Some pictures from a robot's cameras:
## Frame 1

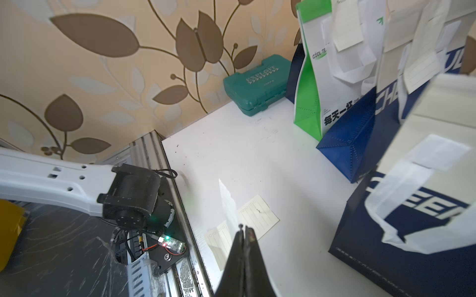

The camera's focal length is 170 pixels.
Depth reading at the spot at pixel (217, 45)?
0.547 metres
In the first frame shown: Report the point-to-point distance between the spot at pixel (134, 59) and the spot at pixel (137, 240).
0.423 metres
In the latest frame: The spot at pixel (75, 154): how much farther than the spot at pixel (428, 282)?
0.320 metres
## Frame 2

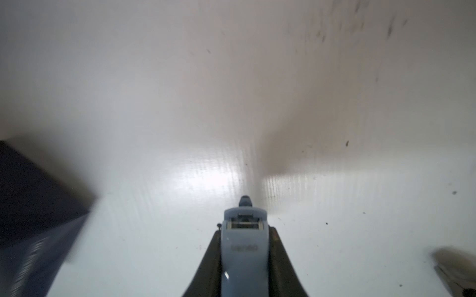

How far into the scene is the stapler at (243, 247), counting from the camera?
0.068 metres
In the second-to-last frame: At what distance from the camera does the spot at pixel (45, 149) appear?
0.459 metres
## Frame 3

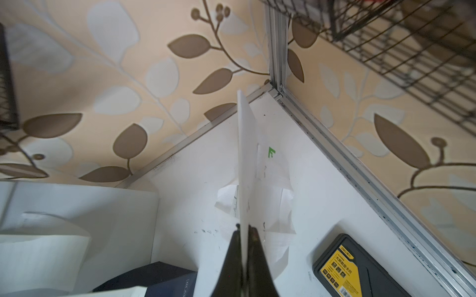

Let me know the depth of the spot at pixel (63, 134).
0.330 metres
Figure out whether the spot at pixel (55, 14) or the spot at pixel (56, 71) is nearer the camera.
The spot at pixel (55, 14)
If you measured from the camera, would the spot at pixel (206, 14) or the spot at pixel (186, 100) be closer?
The spot at pixel (206, 14)
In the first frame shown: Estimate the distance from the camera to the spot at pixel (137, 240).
0.344 metres
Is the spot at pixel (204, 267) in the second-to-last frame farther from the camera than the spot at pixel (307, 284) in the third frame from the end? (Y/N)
N
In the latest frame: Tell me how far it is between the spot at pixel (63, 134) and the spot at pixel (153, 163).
0.205 metres
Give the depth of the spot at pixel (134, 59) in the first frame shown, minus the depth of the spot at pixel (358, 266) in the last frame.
0.171 metres
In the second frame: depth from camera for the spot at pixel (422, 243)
0.138 metres
